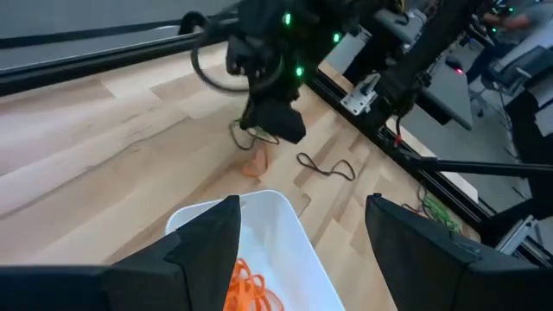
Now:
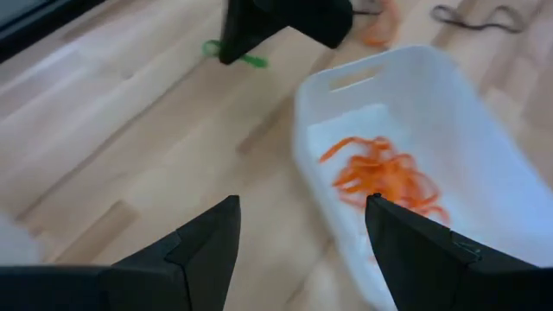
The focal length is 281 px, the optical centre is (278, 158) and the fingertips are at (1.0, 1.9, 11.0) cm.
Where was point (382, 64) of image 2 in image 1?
[246, 201]
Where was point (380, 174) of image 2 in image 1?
[236, 292]
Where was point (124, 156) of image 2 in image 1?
out of view
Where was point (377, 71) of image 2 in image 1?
[243, 204]
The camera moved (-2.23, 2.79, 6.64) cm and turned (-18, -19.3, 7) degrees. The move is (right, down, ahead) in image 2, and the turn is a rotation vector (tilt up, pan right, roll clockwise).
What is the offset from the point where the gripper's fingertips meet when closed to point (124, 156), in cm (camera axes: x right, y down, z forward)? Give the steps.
Match in image 1: out of view, so can't triangulate
Depth by eye ≈ 24.9 cm
Right of the camera ≈ -13.8 cm
Down from the camera ≈ -0.1 cm
Offset = (right, down, depth) − fingertips = (-13.8, -0.1, 24.9) − (1.0, 1.9, 11.0) = (-14.8, -2.0, 13.9) cm
Between the fingers? no
